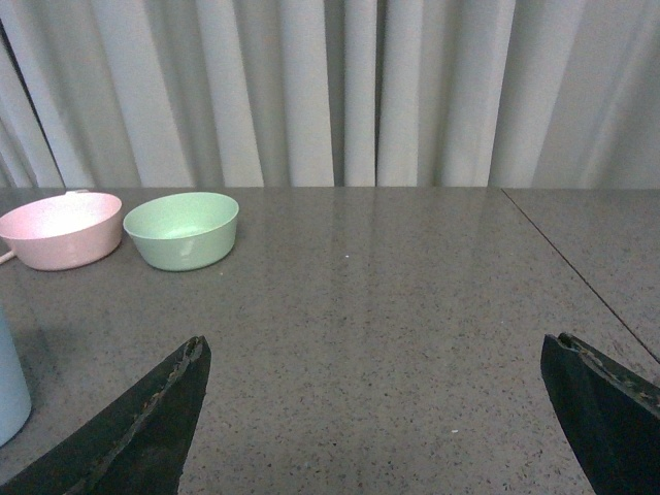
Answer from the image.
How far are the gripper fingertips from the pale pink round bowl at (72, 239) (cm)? 41.0
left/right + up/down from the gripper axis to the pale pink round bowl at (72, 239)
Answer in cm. left by 26.9, down by 12.4
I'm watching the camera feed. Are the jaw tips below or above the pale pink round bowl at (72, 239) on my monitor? below
